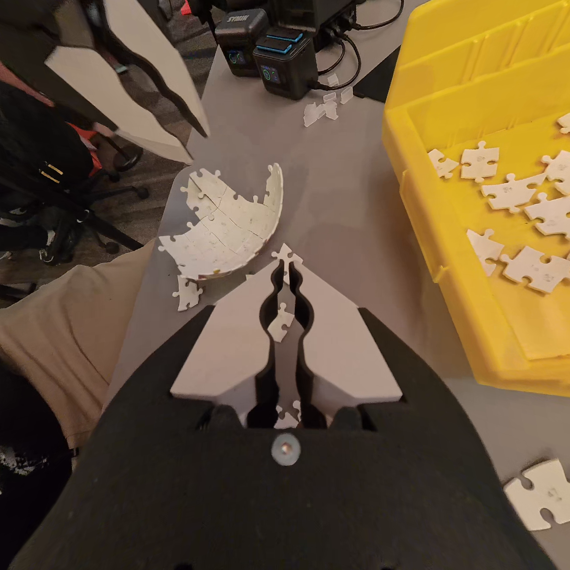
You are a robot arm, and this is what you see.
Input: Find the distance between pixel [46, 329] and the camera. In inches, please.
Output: ~12.1 in
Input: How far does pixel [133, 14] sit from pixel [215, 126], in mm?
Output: ~225 mm
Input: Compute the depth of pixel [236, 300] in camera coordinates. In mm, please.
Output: ~98 mm
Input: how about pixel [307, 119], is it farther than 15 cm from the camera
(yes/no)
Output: Yes
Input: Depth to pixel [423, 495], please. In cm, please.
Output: ~4.4 cm
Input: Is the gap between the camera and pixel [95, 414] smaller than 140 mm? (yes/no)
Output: No
